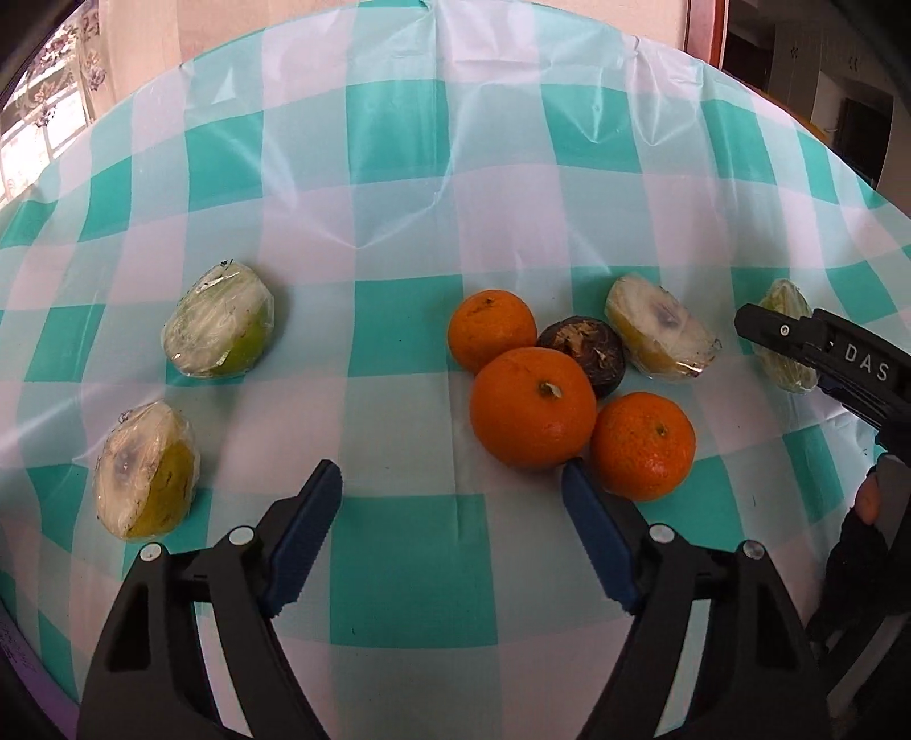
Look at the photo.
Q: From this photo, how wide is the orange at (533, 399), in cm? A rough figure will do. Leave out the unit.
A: 4
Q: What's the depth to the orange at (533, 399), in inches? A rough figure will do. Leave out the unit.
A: 4
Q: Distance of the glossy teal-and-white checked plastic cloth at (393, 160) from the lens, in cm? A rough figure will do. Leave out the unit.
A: 16
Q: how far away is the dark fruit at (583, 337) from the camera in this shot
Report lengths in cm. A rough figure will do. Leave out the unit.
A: 14
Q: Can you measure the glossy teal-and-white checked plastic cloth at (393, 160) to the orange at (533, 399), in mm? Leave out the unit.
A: 141
